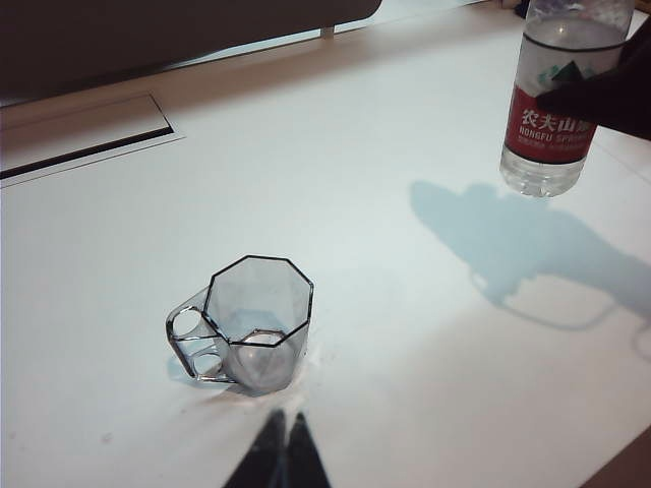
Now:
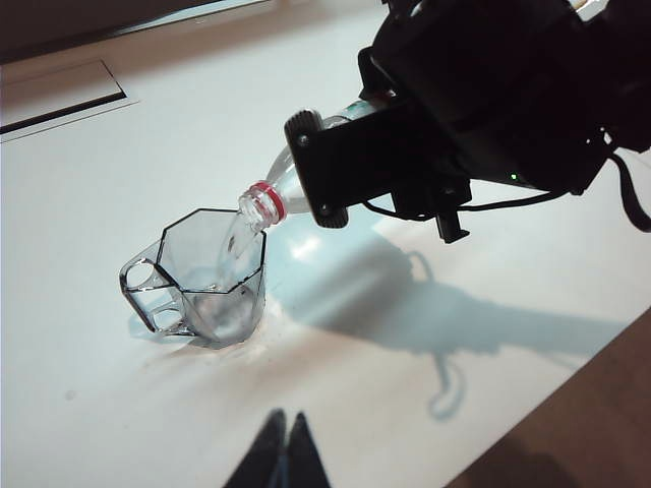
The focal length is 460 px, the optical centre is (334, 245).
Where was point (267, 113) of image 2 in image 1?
[309, 152]
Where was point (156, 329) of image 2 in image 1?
[195, 375]
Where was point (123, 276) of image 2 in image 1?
[170, 322]
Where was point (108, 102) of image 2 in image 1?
[155, 136]
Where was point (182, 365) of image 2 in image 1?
[219, 412]
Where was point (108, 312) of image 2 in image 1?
[147, 352]
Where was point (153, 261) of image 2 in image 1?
[200, 309]
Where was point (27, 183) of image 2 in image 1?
[74, 215]
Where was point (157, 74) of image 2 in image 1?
[203, 110]
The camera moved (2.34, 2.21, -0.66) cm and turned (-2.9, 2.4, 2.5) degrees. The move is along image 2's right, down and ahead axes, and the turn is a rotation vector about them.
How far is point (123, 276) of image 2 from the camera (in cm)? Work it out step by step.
In image 1: (170, 322)
Lens distortion: small
Corrected for the turn = (170, 322) rotated by (2.9, -2.4, -2.5) degrees = (152, 307)
Parallax in y = 307 - 276 = 31 px
Pixels from centre = 307 - 245 = 62 px
Depth = (focal length × move down - pixels from centre × move ahead) / parallax = (460 × 2.21 - 62 × (-0.66)) / 31 = (1016.6 - (-40.92)) / 31 = 1057.52 / 31 = 34.1 cm
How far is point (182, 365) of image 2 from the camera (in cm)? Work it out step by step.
In image 1: (219, 412)
Lens distortion: small
Corrected for the turn = (219, 412) rotated by (2.9, -2.4, -2.5) degrees = (207, 393)
Parallax in y = 393 - 365 = 28 px
Pixels from centre = 393 - 245 = 148 px
Depth = (focal length × move down - pixels from centre × move ahead) / parallax = (460 × 2.21 - 148 × (-0.66)) / 28 = (1016.6 - (-97.68)) / 28 = 1114.28 / 28 = 39.8 cm
